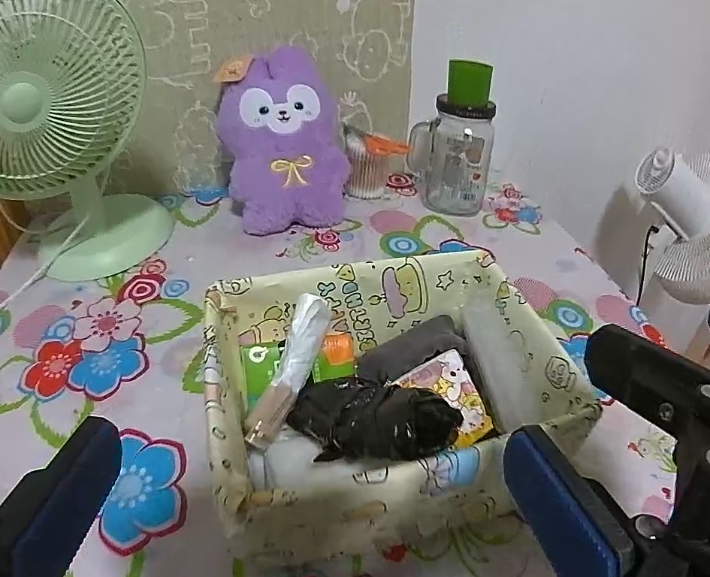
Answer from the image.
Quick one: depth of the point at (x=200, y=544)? Around 0.235 m.
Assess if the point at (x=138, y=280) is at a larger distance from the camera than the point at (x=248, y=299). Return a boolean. True
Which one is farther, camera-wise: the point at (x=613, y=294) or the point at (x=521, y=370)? The point at (x=613, y=294).
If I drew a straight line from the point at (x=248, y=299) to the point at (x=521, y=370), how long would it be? Around 0.177 m.
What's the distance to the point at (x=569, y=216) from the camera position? Around 0.796 m.
